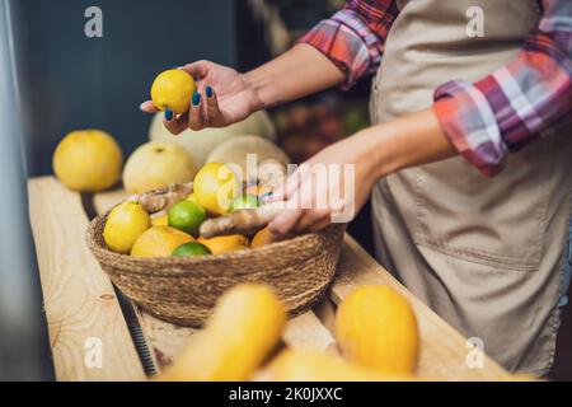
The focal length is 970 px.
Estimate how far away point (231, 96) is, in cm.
172.0
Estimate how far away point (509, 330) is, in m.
1.601
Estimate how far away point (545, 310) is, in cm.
161.2
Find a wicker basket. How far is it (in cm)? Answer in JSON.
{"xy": [221, 274], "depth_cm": 127.4}
